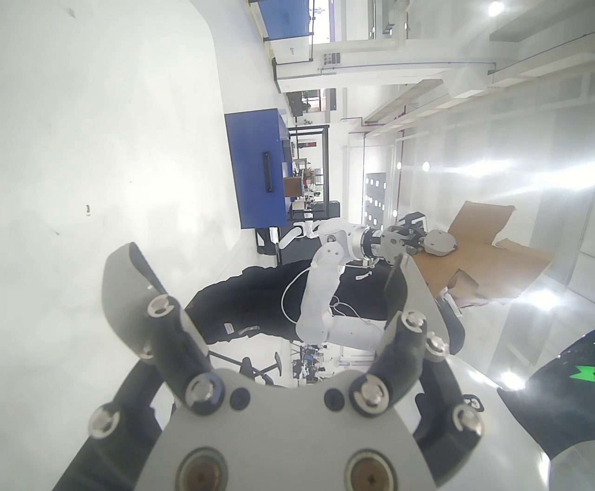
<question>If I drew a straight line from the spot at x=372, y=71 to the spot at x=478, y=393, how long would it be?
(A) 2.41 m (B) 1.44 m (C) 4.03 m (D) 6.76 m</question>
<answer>D</answer>
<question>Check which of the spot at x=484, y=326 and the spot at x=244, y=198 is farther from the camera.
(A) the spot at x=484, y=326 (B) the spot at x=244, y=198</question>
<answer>A</answer>
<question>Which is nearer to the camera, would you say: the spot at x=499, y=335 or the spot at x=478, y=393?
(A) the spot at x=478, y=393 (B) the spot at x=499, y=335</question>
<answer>A</answer>
